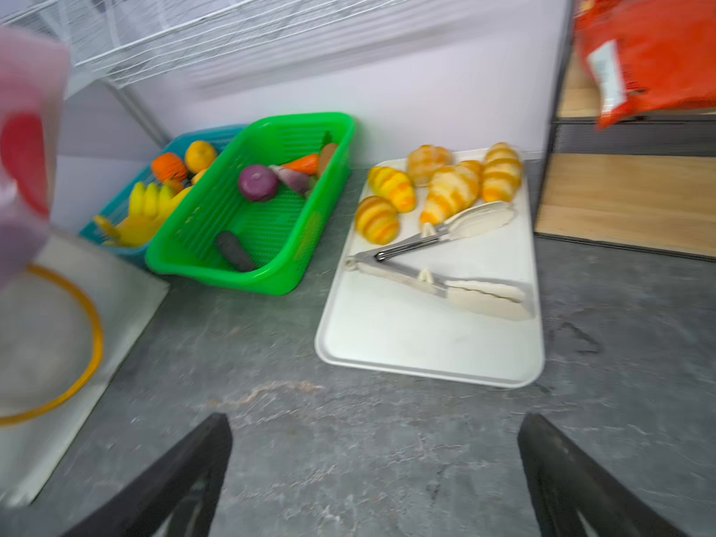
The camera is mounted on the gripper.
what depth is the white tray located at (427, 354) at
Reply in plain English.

Its depth is about 35.5 centimeters.

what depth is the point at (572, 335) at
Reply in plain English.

Its depth is about 31.5 centimeters.

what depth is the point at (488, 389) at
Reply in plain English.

Its depth is about 31.5 centimeters.

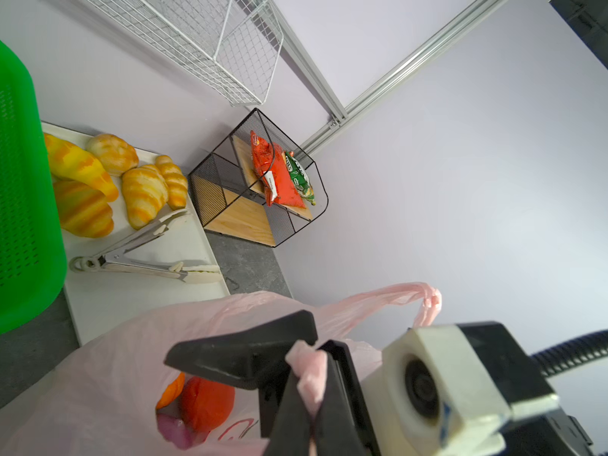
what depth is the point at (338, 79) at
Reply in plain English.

Its depth is about 68.4 centimeters.

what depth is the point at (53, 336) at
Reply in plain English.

Its depth is about 31.2 centimeters.

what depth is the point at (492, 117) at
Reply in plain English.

Its depth is about 66.6 centimeters.

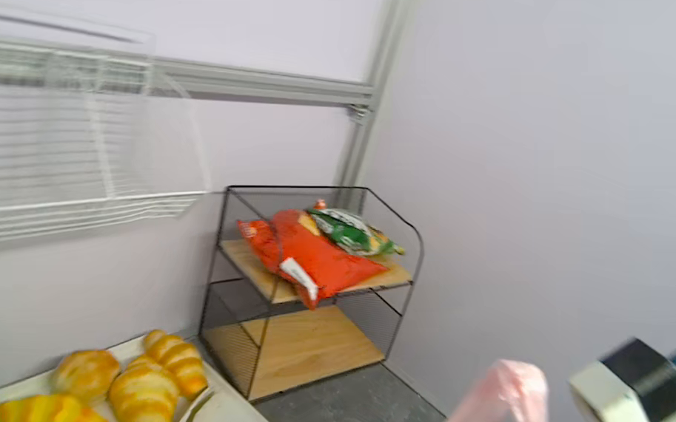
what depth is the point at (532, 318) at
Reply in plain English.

Its depth is about 77.6 centimeters.

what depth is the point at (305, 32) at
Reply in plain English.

Its depth is about 76.8 centimeters.

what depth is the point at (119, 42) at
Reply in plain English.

Its depth is about 56.5 centimeters.

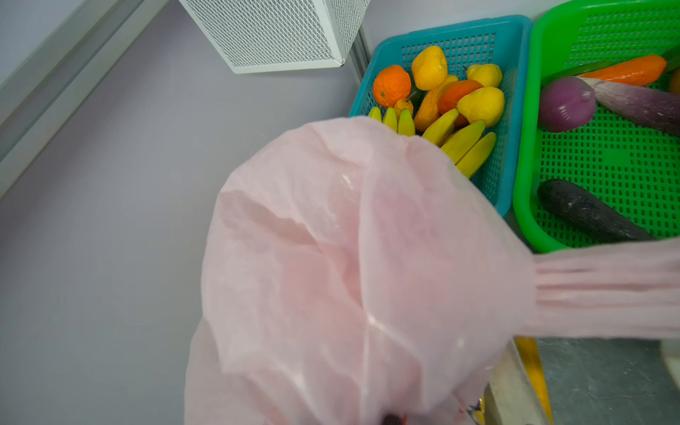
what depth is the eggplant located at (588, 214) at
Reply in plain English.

Its depth is about 28.9 centimeters.

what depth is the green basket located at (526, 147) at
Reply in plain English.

Its depth is about 28.7 centimeters.

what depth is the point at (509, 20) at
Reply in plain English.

Its depth is about 38.1 centimeters.

